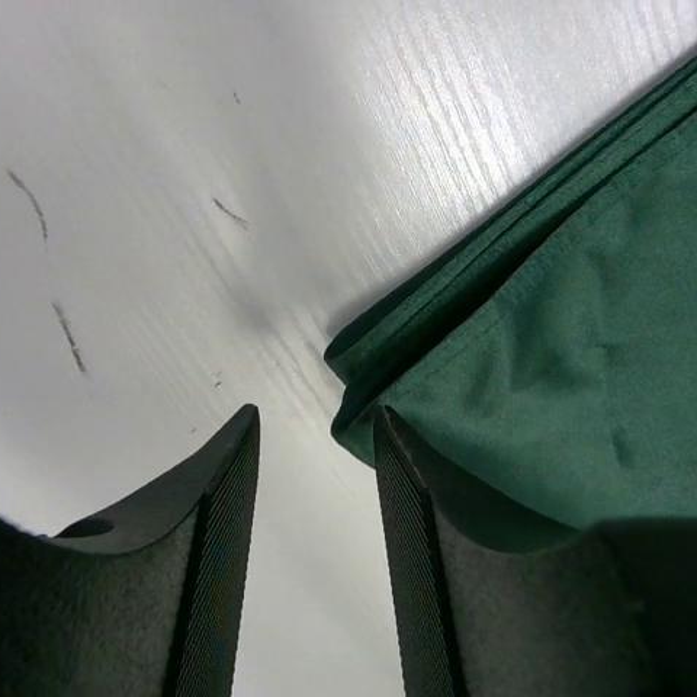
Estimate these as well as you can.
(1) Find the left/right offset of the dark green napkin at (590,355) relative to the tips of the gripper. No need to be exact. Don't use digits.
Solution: right: eight centimetres
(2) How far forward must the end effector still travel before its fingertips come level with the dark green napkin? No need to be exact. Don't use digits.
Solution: three centimetres
